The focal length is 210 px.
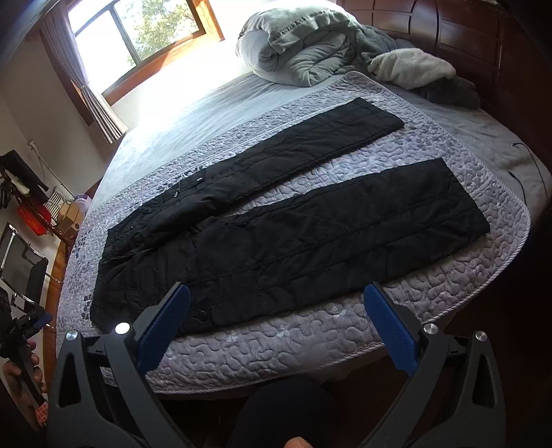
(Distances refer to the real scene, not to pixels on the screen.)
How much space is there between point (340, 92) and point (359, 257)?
2.130 ft

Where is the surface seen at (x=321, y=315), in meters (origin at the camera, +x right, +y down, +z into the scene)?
(0.067, 0.132, 0.290)

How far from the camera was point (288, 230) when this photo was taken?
1.226ft

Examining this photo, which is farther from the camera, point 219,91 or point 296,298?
point 219,91

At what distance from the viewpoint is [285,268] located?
1.116 feet

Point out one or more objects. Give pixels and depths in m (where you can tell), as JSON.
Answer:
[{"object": "folded duvet", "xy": [297, 52], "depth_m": 0.723}, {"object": "headboard", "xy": [483, 44]}, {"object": "sheet", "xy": [179, 120], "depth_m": 1.043}]

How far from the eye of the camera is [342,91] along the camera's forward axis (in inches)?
25.36

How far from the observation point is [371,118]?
48.9 centimetres

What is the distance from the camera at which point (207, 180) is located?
0.524 m

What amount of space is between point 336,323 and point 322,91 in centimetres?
77.5

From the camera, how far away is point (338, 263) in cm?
31.7

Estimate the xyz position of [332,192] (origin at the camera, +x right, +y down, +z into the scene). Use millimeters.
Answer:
(105, -65, 387)

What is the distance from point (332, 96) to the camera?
2.106 ft

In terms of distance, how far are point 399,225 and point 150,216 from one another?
586mm

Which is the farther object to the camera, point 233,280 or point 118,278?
point 118,278

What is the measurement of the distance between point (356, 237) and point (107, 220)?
864 mm

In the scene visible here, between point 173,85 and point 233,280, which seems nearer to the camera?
point 233,280

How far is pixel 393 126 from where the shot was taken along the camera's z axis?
45.3 centimetres
